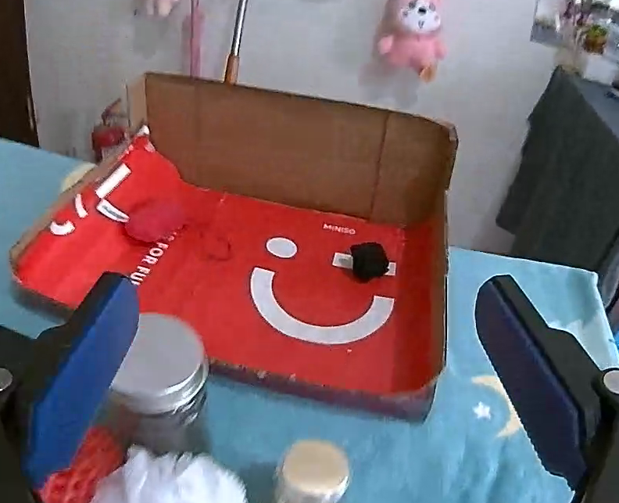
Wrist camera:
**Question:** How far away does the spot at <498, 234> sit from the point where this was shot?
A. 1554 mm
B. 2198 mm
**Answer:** A

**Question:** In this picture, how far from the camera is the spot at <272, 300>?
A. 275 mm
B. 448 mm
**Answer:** B

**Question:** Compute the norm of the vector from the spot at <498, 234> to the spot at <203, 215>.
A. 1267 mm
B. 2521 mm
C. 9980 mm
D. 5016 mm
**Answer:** A

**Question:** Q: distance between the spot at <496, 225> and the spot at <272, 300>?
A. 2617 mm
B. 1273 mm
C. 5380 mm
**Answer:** B

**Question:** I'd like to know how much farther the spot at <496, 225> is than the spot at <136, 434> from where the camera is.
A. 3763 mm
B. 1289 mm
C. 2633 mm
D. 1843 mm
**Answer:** B

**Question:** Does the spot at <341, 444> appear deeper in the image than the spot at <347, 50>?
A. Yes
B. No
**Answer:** B

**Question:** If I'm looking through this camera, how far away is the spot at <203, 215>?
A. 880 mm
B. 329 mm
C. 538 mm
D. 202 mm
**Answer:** C

